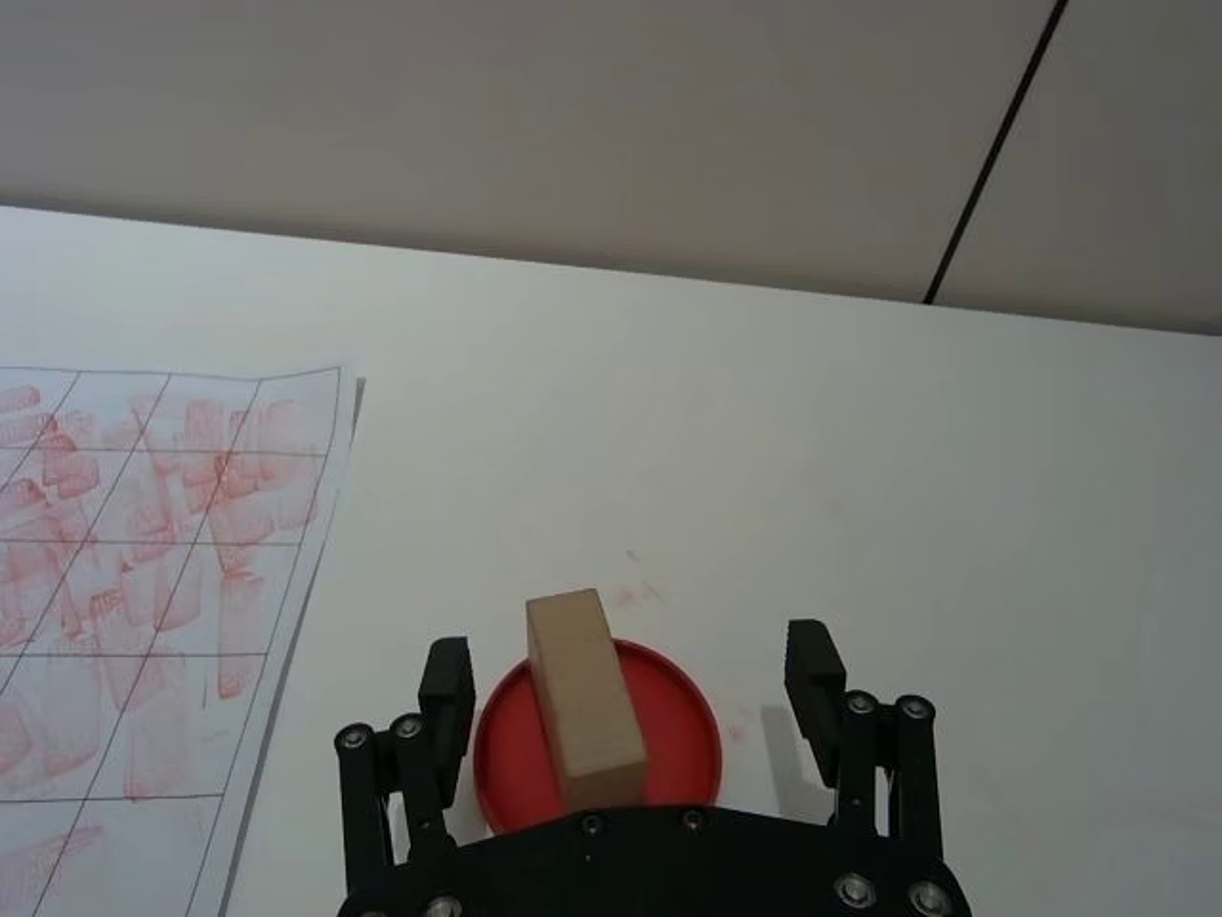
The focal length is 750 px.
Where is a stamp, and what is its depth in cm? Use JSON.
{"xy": [579, 698], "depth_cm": 16.7}
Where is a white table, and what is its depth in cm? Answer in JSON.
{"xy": [860, 478], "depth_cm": 29.2}
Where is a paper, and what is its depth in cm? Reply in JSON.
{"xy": [134, 554], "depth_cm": 23.2}
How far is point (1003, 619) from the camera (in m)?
0.256
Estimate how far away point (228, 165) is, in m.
0.344
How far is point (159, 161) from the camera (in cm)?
34.2
